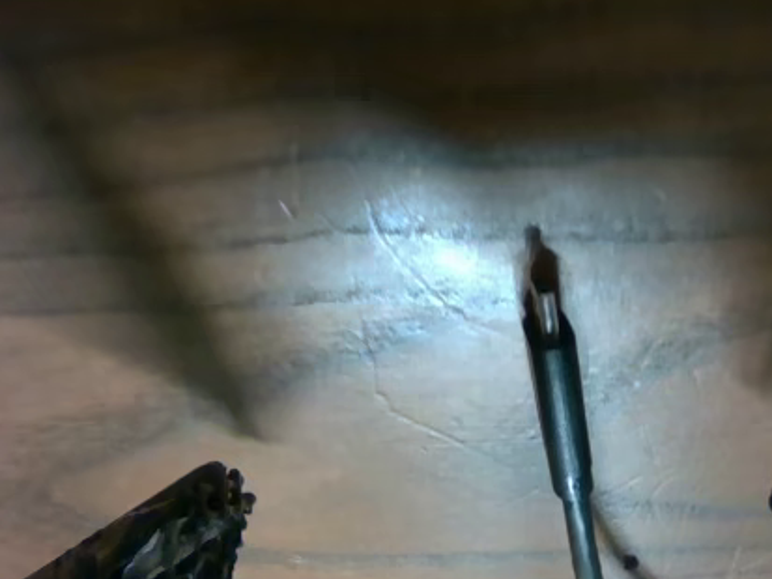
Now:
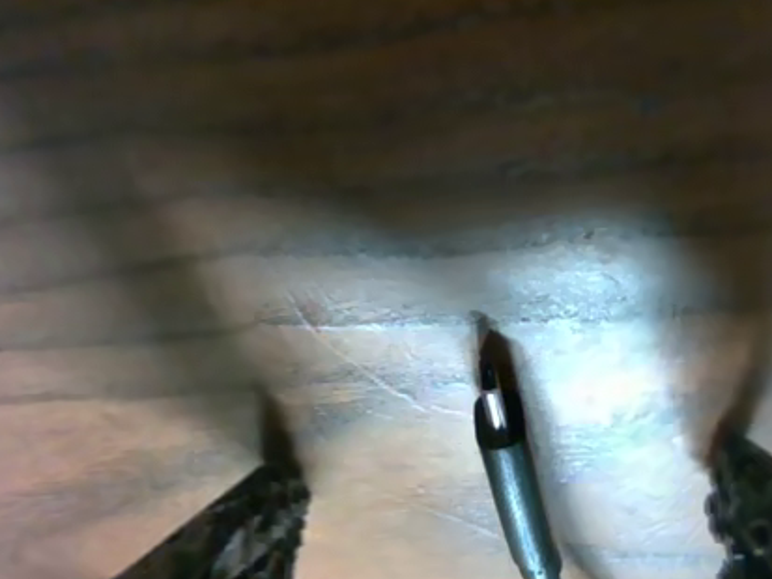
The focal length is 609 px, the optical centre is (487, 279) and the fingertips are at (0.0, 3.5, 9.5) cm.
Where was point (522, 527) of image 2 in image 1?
[564, 432]
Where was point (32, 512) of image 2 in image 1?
[70, 443]
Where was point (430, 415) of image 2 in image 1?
[476, 337]
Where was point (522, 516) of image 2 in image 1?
[565, 419]
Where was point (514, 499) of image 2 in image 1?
[559, 400]
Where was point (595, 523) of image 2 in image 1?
[612, 466]
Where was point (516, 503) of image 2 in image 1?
[561, 404]
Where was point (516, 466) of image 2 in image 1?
[562, 371]
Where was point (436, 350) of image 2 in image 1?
[491, 265]
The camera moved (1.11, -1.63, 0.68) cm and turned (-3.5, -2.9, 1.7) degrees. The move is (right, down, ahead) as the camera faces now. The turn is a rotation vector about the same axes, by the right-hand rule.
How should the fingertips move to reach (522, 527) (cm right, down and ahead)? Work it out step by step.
Same point in image 1: (564, 432)
Lens distortion: small
With the camera's turn undone = (564, 432) rotated by (3.5, 2.9, -1.7) degrees = (598, 391)
Parallax in y = 391 - 527 = -136 px
Pixels from centre = 391 - 279 = 112 px
Depth = (focal length * move down - pixels from centre * move ahead) / parallax = (609 * (-1.63) - 112 * 0.68) / (-136) = (-992.67 - 76.16) / (-136) = -1068.83 / (-136) = 7.9 cm
Right of the camera = (x - centre x) * depth / focal length = (522 - 487) * 7.9 / 609 = 0.5 cm
Down from the camera = (y - centre y) * depth / focal length = (527 - 279) * 7.9 / 609 = 3.2 cm
Offset = (right, down, depth) - fingertips = (0.5, 3.2, 7.9) - (0.0, 3.5, 9.5) = (0.5, -0.3, -1.6) cm
Between the fingers? yes
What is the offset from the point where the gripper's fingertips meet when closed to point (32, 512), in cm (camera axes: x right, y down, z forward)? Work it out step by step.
Same point in image 1: (70, 443)
Lens distortion: small
With the camera's turn undone = (70, 443) rotated by (3.5, 2.9, -1.7) degrees = (124, 410)
Parallax in y = 410 - 512 = -102 px
Pixels from centre = 410 - 279 = 131 px
Depth = (focal length * move down - pixels from centre * move ahead) / parallax = (609 * (-1.63) - 131 * 0.68) / (-102) = (-992.67 - 89.08) / (-102) = -1081.75 / (-102) = 10.6 cm
Right of the camera = (x - centre x) * depth / focal length = (32 - 487) * 10.6 / 609 = -7.9 cm
Down from the camera = (y - centre y) * depth / focal length = (512 - 279) * 10.6 / 609 = 4.1 cm
Offset = (right, down, depth) - fingertips = (-7.9, 4.1, 10.6) - (0.0, 3.5, 9.5) = (-7.9, 0.6, 1.1) cm
Between the fingers? no
